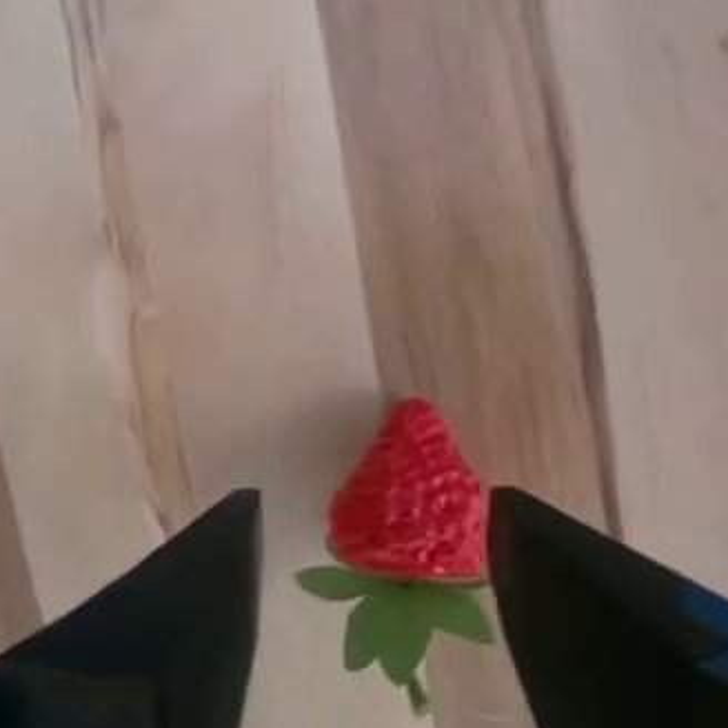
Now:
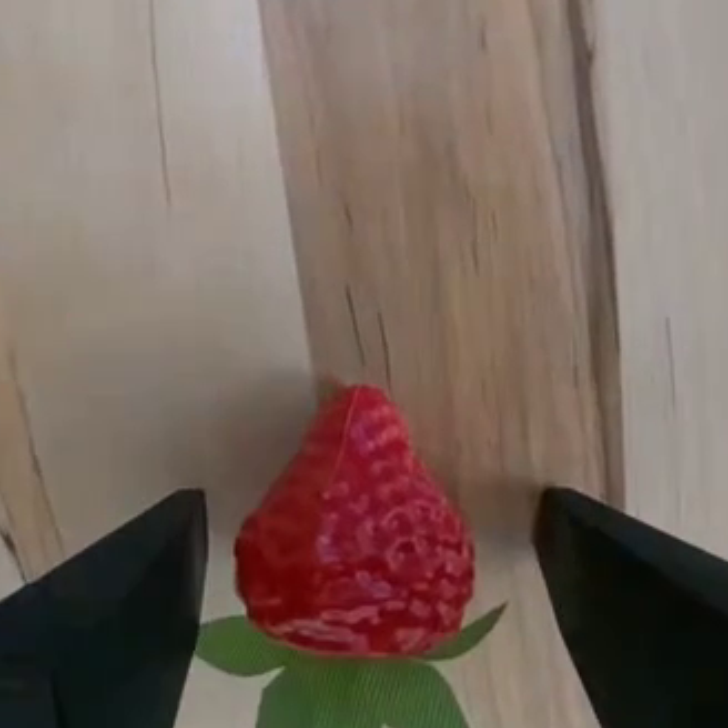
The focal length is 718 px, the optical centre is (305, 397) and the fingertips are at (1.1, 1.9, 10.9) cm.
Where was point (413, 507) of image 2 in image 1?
[452, 477]
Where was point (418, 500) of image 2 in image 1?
[455, 472]
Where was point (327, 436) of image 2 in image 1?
[392, 431]
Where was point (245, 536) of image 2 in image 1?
[337, 498]
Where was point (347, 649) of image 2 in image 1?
[407, 568]
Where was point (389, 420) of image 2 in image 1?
[435, 420]
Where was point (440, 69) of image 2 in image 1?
[465, 183]
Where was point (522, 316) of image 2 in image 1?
[531, 349]
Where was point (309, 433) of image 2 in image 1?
[379, 429]
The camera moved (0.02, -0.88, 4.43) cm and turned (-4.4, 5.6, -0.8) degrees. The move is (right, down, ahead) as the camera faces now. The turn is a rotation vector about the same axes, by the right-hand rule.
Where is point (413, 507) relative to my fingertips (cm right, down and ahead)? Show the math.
Same point in image 1: (452, 477)
Lens distortion: small
With the camera's turn undone = (452, 477) rotated by (4.4, -5.6, 0.8) degrees = (379, 422)
Shift in y = 422 - 507 = -85 px
Pixels from centre = 422 - 397 = 25 px
Depth = (focal length * move down - pixels from centre * move ahead) / shift = (718 * (-0.88) - 25 * 4.43) / (-85) = (-631.84 - 110.75) / (-85) = -742.59 / (-85) = 8.7 cm
Right of the camera = (x - centre x) * depth / focal length = (413 - 305) * 8.7 / 718 = 1.3 cm
Down from the camera = (y - centre y) * depth / focal length = (507 - 397) * 8.7 / 718 = 1.3 cm
From the fingertips = (right, down, depth) - fingertips = (1.3, 1.3, 8.7) - (1.1, 1.9, 10.9) = (0.2, -0.6, -2.2) cm
Is that point where the fingertips would close? maybe
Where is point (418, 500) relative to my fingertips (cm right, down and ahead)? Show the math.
Same point in image 1: (455, 472)
Lens distortion: small
With the camera's turn undone = (455, 472) rotated by (4.4, -5.6, 0.8) degrees = (382, 417)
Shift in y = 417 - 500 = -83 px
Pixels from centre = 417 - 397 = 20 px
Depth = (focal length * move down - pixels from centre * move ahead) / shift = (718 * (-0.88) - 20 * 4.43) / (-83) = (-631.84 - 88.6) / (-83) = -720.44 / (-83) = 8.7 cm
Right of the camera = (x - centre x) * depth / focal length = (418 - 305) * 8.7 / 718 = 1.4 cm
Down from the camera = (y - centre y) * depth / focal length = (500 - 397) * 8.7 / 718 = 1.2 cm
From the fingertips = (right, down, depth) - fingertips = (1.4, 1.2, 8.7) - (1.1, 1.9, 10.9) = (0.3, -0.7, -2.2) cm
Is that point where the fingertips would close? maybe
